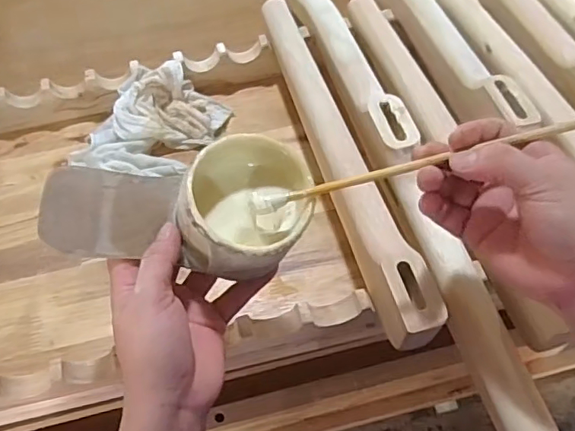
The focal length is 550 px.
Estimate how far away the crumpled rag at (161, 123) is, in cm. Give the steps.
Edges: (178, 57), (100, 169)
Actual size ≈ 14.9 cm
Size in the image = √((178 - 100)² + (169 - 57)²) = 136 px
Depth = focal length · actual size / size in the image = 550 · 14.9 / 136 = 60.3 cm
